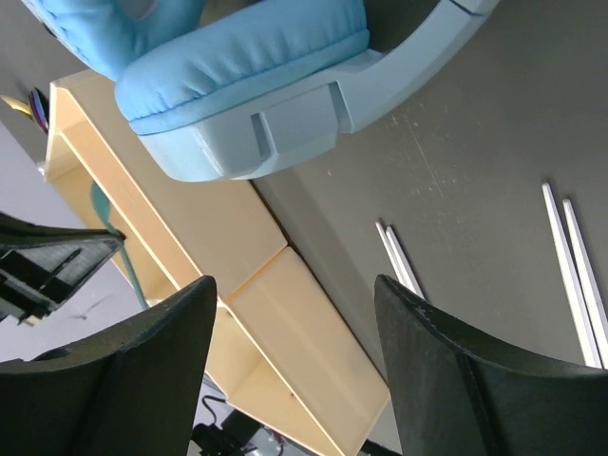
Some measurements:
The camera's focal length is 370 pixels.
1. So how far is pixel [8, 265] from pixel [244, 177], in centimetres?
29.1 centimetres
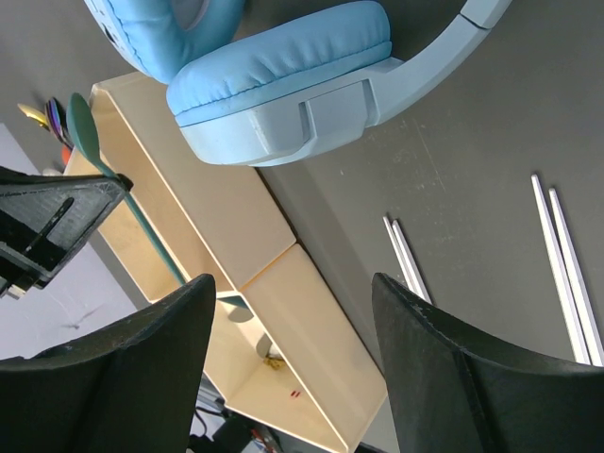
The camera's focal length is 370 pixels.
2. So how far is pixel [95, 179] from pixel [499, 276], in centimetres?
26.5 centimetres
